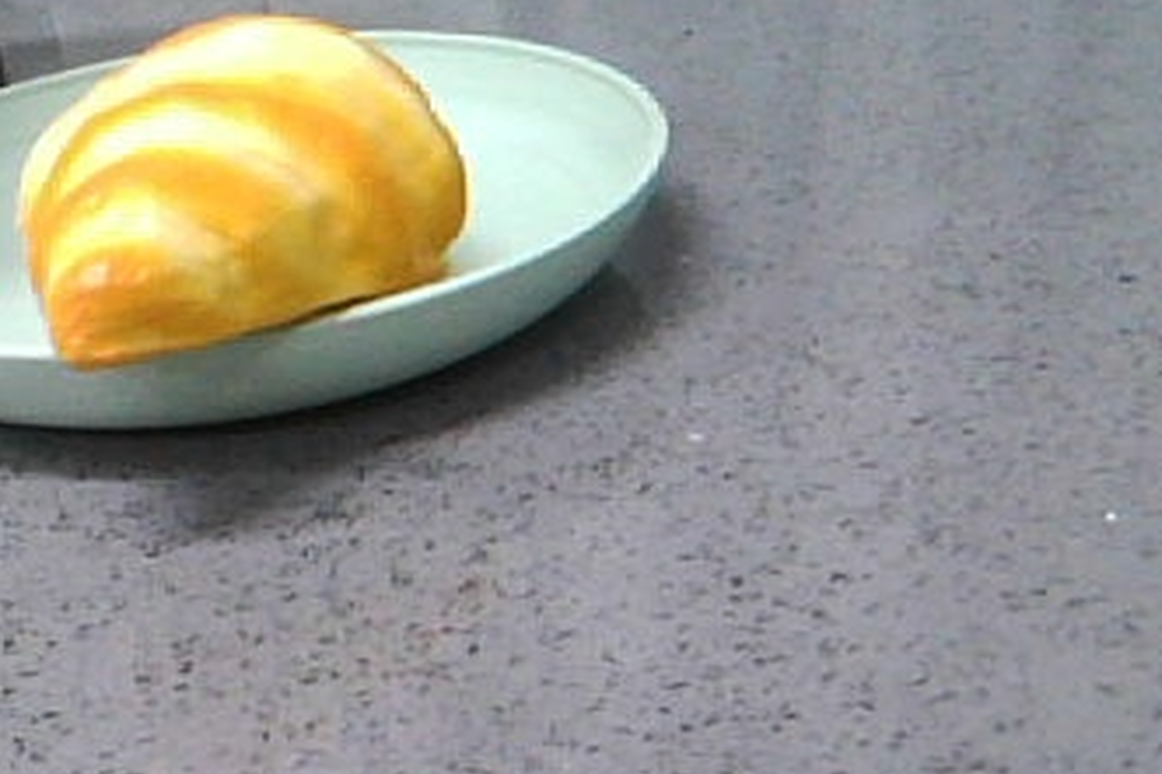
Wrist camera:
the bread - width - 78 mm
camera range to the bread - 282 mm
